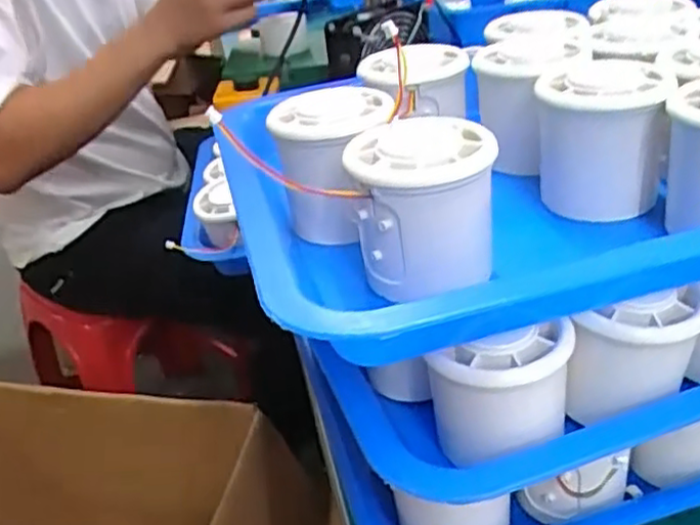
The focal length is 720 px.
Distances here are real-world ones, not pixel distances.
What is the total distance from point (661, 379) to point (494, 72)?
16.8 cm

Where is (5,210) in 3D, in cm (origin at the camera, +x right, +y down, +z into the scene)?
(-48.2, -7.3, 101.5)

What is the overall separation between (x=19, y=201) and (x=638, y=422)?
3.060 ft

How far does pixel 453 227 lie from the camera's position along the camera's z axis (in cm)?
27.4

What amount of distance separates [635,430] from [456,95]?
0.198 metres

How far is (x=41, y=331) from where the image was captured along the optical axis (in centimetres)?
119.9

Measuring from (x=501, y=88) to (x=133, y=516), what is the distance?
0.840 meters

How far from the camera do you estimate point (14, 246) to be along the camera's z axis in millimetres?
1047

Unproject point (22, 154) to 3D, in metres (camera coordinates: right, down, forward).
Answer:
(-0.350, -0.116, 0.773)

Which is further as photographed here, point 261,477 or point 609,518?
point 261,477

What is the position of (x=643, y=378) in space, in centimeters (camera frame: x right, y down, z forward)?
(11.4, 4.5, 28.1)

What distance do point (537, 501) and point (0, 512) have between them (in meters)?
0.916

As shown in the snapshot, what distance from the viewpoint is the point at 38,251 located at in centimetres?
104.1

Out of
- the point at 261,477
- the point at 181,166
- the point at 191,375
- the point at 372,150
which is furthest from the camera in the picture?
the point at 191,375

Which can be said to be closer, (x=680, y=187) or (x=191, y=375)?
(x=680, y=187)

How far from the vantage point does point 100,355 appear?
1193mm

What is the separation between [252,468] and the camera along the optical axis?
883mm

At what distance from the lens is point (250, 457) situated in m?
0.880

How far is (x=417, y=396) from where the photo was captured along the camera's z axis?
1.063 feet

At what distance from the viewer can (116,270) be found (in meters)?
1.032

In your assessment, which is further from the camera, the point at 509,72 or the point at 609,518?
the point at 509,72

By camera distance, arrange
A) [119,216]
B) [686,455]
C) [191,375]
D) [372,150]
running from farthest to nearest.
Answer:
[191,375]
[119,216]
[686,455]
[372,150]

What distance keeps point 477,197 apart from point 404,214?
0.096 feet
